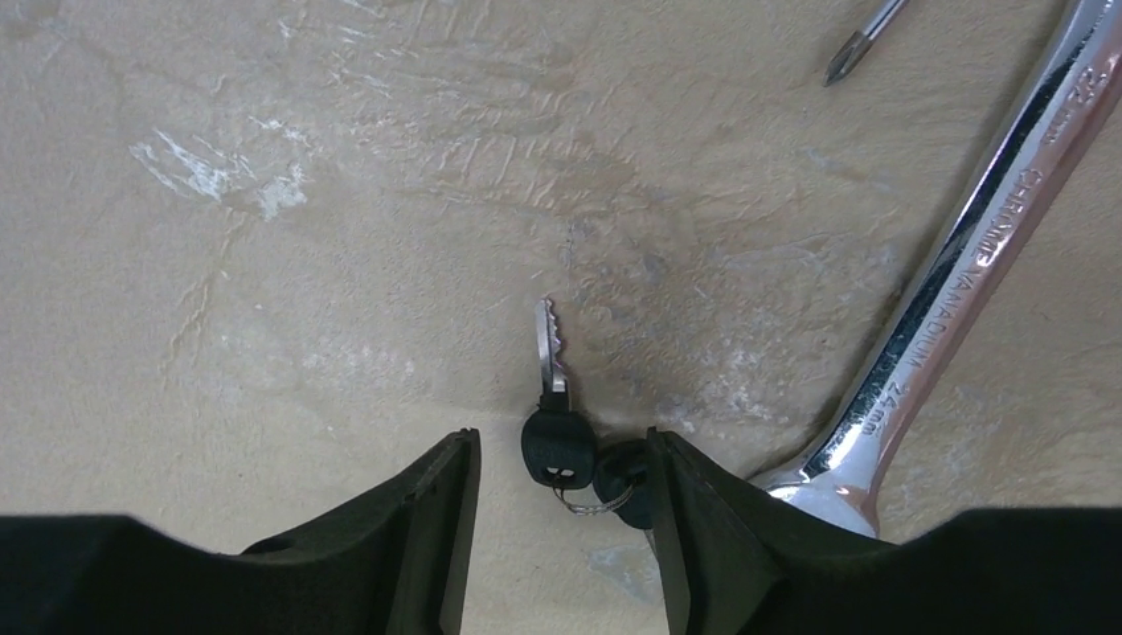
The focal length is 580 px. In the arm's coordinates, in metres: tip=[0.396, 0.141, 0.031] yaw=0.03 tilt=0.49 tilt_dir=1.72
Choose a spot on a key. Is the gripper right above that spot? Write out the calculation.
Key: at (559, 435)
Where the gripper would land: (567, 406)
Error right in the picture ≈ -0.002 m
Error up in the picture ≈ -0.008 m
Picture right, in the arm's axes = (cos(yaw), sin(yaw)) = (cos(0.03), sin(0.03)) = (1.000, 0.030)
Picture up, in the arm's axes = (-sin(yaw), cos(yaw)) = (-0.030, 1.000)
Move = error right × picture right + error up × picture up = -0.002 × (1.000, 0.030) + (-0.008) × (-0.030, 1.000) = (-0.002, -0.008) m
New position = tip + move = (0.396, 0.141) + (-0.002, -0.008) = (0.394, 0.133) m
Length of the move = √((-0.002)² + (-0.008)²) = 0.008 m
Lined up (within 0.02 m)? 0.008 < 0.02, so yes
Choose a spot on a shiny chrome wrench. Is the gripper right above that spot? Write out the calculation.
Shiny chrome wrench: at (827, 482)
Where the gripper would land: (567, 406)
Error right in the picture ≈ 0.073 m
Error up in the picture ≈ -0.020 m
Picture right, in the arm's axes = (cos(yaw), sin(yaw)) = (cos(0.03), sin(0.03)) = (1.000, 0.030)
Picture up, in the arm's axes = (-sin(yaw), cos(yaw)) = (-0.030, 1.000)
Move = error right × picture right + error up × picture up = 0.073 × (1.000, 0.030) + (-0.020) × (-0.030, 1.000) = (0.074, -0.018) m
New position = tip + move = (0.396, 0.141) + (0.074, -0.018) = (0.470, 0.123) m
Length of the move = √(0.074² + (-0.018)²) = 0.076 m
Lined up (within 0.02 m)? 0.076 ≥ 0.02, so no
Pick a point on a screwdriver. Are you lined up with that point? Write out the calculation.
Screwdriver: at (859, 42)
Where the gripper would land: (567, 406)
Error right in the picture ≈ 0.064 m
Error up in the picture ≈ 0.091 m
Picture right, in the arm's axes = (cos(yaw), sin(yaw)) = (cos(0.03), sin(0.03)) = (1.000, 0.030)
Picture up, in the arm's axes = (-sin(yaw), cos(yaw)) = (-0.030, 1.000)
Move = error right × picture right + error up × picture up = 0.064 × (1.000, 0.030) + 0.091 × (-0.030, 1.000) = (0.061, 0.093) m
New position = tip + move = (0.396, 0.141) + (0.061, 0.093) = (0.457, 0.234) m
Length of the move = √(0.061² + 0.093²) = 0.111 m
Lined up (within 0.02 m)? 0.111 ≥ 0.02, so no
